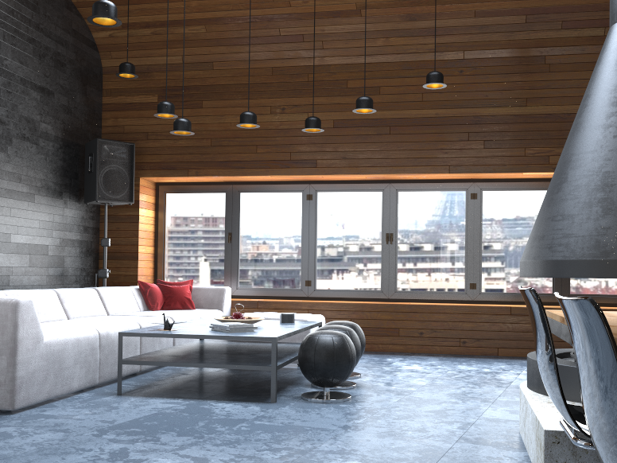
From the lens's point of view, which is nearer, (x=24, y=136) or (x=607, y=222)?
(x=607, y=222)

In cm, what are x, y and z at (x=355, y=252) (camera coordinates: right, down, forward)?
(55, 25, 830)

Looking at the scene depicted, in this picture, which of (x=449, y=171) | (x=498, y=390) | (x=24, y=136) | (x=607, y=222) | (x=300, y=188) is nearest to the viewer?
(x=607, y=222)

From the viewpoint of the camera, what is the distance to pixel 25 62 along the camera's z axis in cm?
708

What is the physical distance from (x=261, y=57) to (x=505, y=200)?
3.22 metres

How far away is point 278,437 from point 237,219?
17.0ft

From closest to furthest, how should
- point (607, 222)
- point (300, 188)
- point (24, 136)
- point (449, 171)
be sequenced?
1. point (607, 222)
2. point (24, 136)
3. point (449, 171)
4. point (300, 188)

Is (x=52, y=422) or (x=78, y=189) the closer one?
(x=52, y=422)

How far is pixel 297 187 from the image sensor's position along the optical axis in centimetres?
847

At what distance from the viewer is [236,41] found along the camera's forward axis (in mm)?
8118

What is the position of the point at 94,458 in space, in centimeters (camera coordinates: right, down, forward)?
(-97, 103, 317)

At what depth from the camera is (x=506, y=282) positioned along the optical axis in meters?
7.92

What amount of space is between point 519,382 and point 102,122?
569cm

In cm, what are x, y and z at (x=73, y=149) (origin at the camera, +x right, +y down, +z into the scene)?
(-261, -91, 792)

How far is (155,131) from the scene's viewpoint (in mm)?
8401

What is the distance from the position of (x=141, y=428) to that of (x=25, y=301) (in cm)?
111

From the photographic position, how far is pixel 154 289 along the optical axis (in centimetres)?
748

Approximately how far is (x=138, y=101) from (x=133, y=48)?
603 millimetres

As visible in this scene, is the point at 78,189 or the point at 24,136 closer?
the point at 24,136

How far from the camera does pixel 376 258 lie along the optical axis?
8.24m

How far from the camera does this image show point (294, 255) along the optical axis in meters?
8.45

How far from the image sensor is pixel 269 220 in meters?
8.54

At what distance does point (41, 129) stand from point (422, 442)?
5.47 metres
